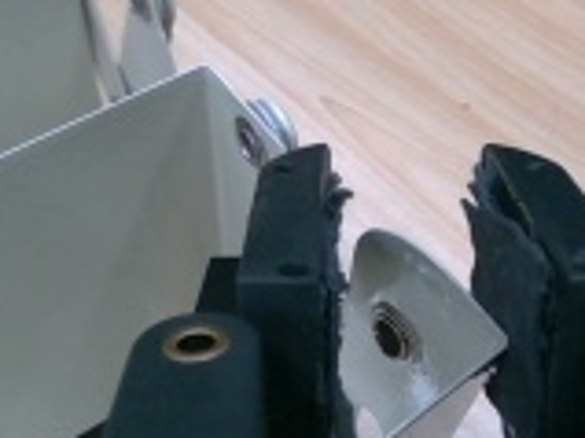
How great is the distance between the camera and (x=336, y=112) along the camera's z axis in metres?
0.328

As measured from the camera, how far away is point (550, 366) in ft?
0.253

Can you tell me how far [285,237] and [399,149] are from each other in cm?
24.4

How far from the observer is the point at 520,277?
8.3 centimetres

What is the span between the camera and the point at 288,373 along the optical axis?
76 mm

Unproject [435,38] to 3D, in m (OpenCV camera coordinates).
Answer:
(0.065, -0.082, 0.355)

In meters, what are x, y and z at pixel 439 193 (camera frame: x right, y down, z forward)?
(0.057, -0.010, 0.308)

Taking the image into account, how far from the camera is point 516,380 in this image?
86mm

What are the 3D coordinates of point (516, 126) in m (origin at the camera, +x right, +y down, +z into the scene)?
(0.094, -0.039, 0.328)

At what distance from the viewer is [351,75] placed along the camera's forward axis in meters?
0.341

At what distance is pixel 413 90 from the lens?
1.105 ft

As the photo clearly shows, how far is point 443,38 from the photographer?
0.356 meters

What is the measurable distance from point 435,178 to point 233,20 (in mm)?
119

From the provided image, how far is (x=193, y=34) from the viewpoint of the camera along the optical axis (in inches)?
13.81

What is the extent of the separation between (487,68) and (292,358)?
0.968ft
